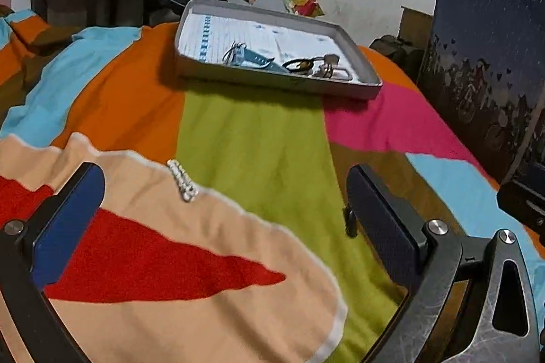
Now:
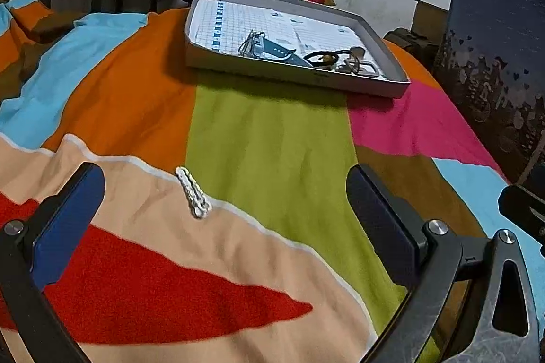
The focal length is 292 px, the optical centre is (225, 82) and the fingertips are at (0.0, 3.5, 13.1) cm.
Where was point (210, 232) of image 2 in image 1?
[197, 213]
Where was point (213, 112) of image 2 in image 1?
[200, 114]
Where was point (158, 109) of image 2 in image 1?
[152, 112]
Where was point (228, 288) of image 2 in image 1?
[211, 258]
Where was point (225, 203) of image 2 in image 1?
[210, 189]
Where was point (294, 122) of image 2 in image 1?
[273, 122]
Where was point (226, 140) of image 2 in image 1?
[211, 138]
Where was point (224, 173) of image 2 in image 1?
[209, 165]
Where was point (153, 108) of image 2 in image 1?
[148, 111]
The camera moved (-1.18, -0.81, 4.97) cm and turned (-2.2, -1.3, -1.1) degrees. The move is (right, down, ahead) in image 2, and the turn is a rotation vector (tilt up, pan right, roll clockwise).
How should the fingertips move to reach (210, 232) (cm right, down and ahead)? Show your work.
Match in image 1: (197, 213)
Lens distortion: too large to triangulate
Estimated depth ~ 22.7 cm
Right of the camera ~ -1.3 cm
Down from the camera ~ 12.9 cm
From the fingertips = (right, down, depth) - fingertips = (-1.3, 12.9, 22.7) - (0.0, 3.5, 13.1) = (-1.3, 9.4, 9.6) cm
If I closed now, would that point be between the fingertips? no
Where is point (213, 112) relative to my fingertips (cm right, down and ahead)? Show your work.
Match in image 1: (200, 114)
Lens distortion: small
With the camera's turn undone = (200, 114) rotated by (2.2, 1.3, 1.1) degrees = (206, 102)
Parallax in y = 102 - 112 = -10 px
Pixels from centre = 102 - 82 = 20 px
Depth = (focal length * move down - pixels from centre * move ahead) / parallax = (292 * (-0.81) - 20 * 4.97) / (-10) = (-236.52 - 99.4) / (-10) = -335.92 / (-10) = 33.6 cm
Right of the camera = (x - centre x) * depth / focal length = (213 - 225) * 33.6 / 292 = -1.4 cm
Down from the camera = (y - centre y) * depth / focal length = (112 - 82) * 33.6 / 292 = 3.5 cm
From the fingertips = (right, down, depth) - fingertips = (-1.4, 3.5, 33.6) - (0.0, 3.5, 13.1) = (-1.4, 0.0, 20.5) cm
If I closed now, would that point be between the fingertips? no
